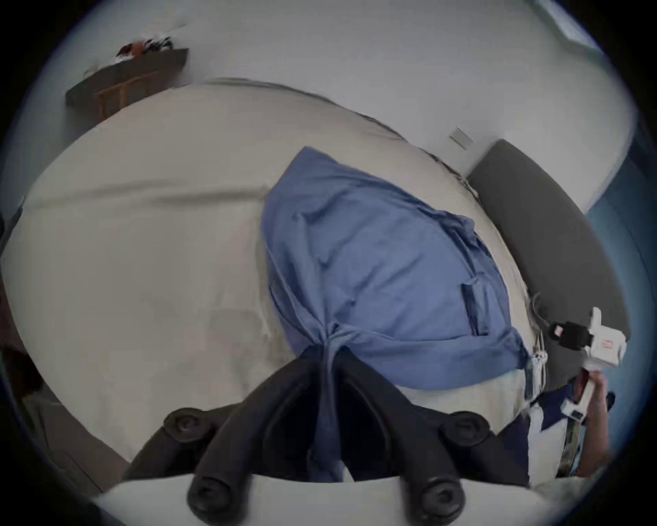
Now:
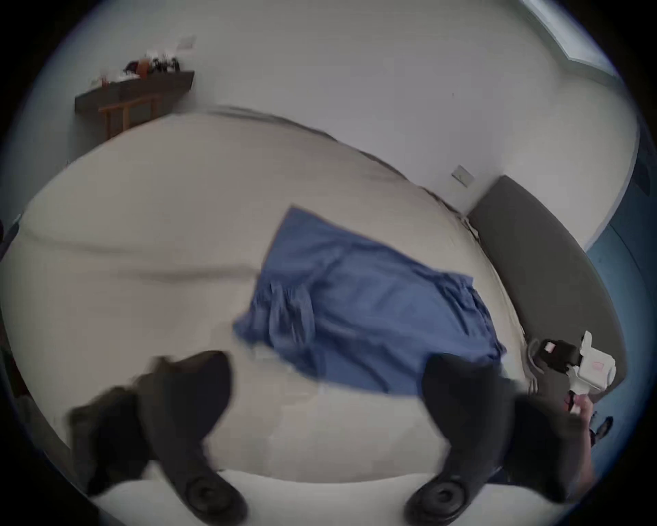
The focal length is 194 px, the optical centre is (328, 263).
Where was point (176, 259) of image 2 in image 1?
[199, 184]
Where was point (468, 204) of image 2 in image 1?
[467, 166]
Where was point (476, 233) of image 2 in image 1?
[476, 194]
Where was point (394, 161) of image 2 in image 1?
[393, 123]
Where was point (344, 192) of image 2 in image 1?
[348, 143]
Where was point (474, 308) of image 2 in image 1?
[478, 247]
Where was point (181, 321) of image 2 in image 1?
[205, 229]
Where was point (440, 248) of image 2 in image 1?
[441, 197]
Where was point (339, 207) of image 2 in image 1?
[345, 153]
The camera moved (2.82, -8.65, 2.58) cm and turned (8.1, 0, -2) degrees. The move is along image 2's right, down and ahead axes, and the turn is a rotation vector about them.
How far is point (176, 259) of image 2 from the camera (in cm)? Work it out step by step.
Same point in image 1: (199, 184)
Lens distortion: too large to triangulate
Depth ~ 22.8 cm
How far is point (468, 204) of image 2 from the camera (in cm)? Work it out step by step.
Same point in image 1: (467, 166)
Lens distortion: too large to triangulate
Depth ~ 119.8 cm
